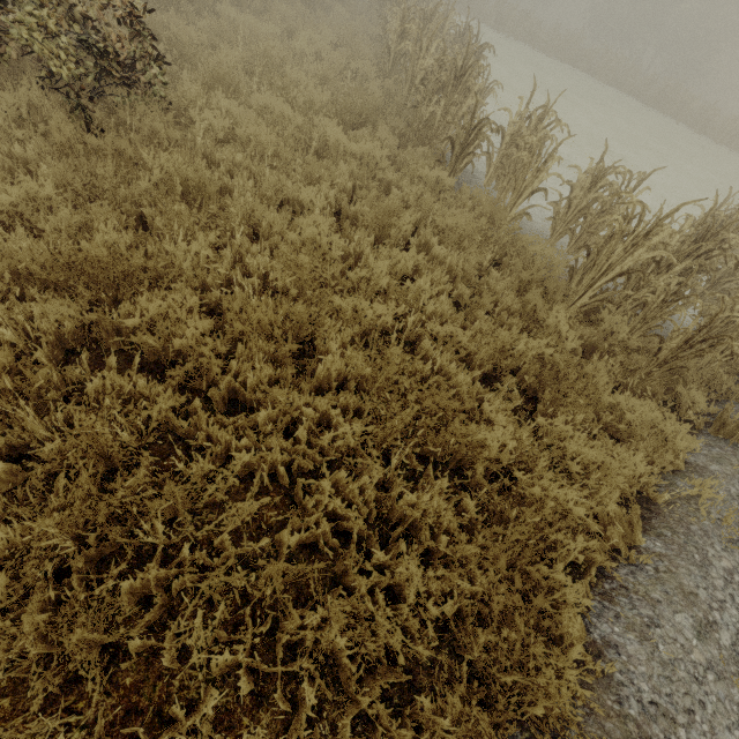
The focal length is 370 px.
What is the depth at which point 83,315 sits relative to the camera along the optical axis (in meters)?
3.19

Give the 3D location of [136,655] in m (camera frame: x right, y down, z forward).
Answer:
(-1.37, 1.68, 2.18)

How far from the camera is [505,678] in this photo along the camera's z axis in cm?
223

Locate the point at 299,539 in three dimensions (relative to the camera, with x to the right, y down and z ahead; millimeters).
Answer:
(-509, 1241, 2693)

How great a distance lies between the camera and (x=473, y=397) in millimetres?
3959

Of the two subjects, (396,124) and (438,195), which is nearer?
(438,195)

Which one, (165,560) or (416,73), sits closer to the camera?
(165,560)

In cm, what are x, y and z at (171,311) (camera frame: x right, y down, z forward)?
(-163, -48, 304)

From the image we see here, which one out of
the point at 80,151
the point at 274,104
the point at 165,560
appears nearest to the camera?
the point at 165,560

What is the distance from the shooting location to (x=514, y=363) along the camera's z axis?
4.45 metres

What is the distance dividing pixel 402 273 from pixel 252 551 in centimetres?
347

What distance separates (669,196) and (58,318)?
1840 cm

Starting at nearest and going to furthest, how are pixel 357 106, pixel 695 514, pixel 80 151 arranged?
pixel 695 514
pixel 80 151
pixel 357 106

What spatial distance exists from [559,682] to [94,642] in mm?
2718

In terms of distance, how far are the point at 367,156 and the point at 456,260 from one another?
306 cm

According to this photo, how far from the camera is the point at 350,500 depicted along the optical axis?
2.94 m

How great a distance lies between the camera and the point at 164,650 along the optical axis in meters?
2.04

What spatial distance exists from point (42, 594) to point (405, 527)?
7.24 feet

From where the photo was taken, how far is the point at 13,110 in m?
4.13

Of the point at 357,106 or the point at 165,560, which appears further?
the point at 357,106

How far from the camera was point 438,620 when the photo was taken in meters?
2.74

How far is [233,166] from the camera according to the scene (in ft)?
17.4
